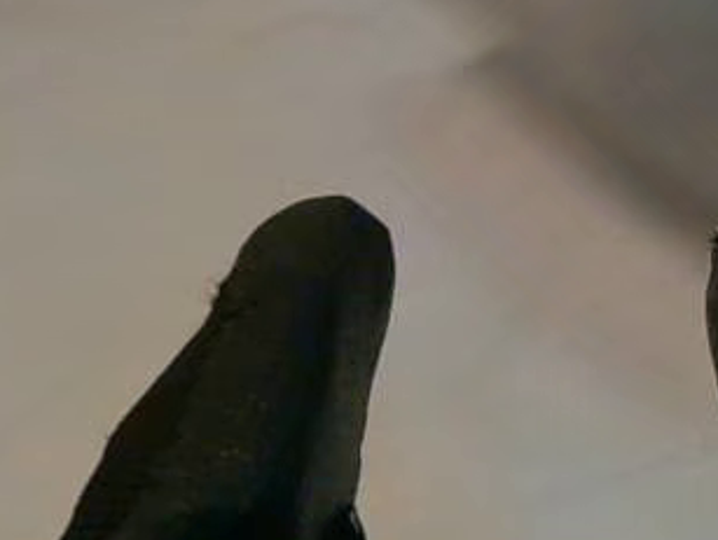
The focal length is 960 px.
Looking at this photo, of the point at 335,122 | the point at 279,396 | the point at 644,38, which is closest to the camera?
the point at 279,396

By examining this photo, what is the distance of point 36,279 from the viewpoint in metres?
0.45

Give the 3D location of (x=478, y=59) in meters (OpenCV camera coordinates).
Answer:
(0.060, -0.106, 0.472)

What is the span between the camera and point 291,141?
18.39 inches

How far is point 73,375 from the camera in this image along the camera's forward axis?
395 mm

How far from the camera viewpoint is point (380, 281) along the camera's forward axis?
0.10m

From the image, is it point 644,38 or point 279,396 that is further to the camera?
point 644,38

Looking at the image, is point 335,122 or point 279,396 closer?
point 279,396

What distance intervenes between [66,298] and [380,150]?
0.15m

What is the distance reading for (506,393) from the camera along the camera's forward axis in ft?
1.09

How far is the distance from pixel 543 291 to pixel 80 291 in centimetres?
20.3

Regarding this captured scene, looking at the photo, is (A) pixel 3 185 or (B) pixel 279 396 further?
(A) pixel 3 185

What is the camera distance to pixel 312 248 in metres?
0.09

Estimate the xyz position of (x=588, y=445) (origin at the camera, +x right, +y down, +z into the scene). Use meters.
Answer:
(0.075, 0.057, 0.310)

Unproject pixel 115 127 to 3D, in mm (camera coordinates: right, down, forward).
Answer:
(-128, -76, 518)

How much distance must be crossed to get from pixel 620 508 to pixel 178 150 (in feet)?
0.96

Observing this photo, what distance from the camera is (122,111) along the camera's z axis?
52.8 cm

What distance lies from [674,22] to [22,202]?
337 mm

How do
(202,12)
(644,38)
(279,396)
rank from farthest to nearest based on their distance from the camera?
1. (202,12)
2. (644,38)
3. (279,396)

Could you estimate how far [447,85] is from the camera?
465 mm

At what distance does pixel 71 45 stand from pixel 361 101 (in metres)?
0.22

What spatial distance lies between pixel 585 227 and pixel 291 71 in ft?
0.68

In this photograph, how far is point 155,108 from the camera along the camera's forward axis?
521 mm
